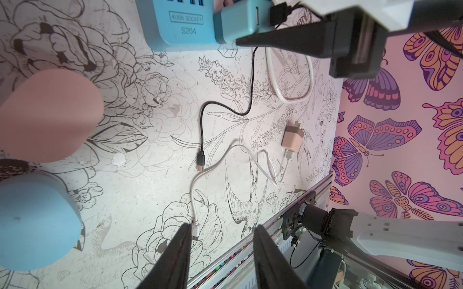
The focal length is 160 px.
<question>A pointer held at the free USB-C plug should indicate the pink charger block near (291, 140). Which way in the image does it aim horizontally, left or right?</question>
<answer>Right</answer>
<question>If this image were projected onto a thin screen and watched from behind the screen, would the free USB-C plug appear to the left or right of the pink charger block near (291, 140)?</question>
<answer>Right</answer>
